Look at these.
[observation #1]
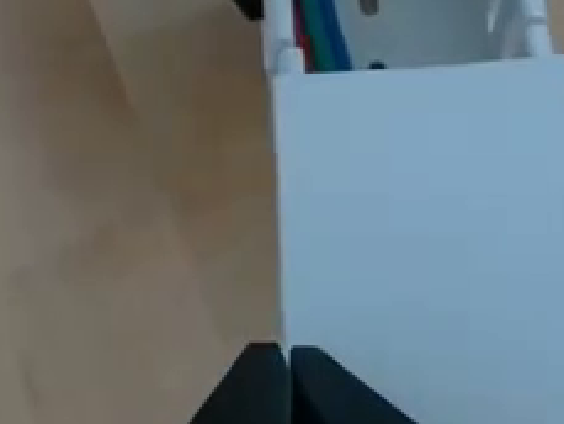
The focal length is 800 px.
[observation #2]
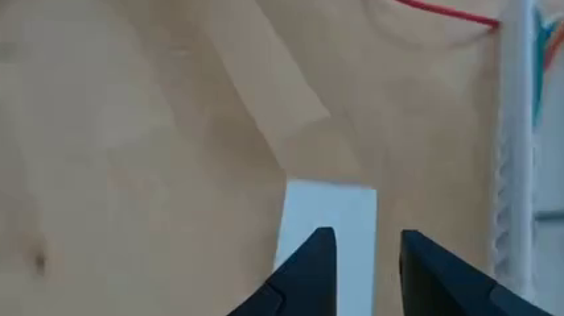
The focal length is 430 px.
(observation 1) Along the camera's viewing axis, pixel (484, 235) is 4.8 inches out.
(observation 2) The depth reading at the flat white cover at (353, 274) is 8.4 inches.
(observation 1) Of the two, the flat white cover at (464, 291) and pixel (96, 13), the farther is pixel (96, 13).
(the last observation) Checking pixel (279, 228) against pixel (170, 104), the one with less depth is pixel (279, 228).
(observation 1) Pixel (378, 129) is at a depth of 5.2 inches.
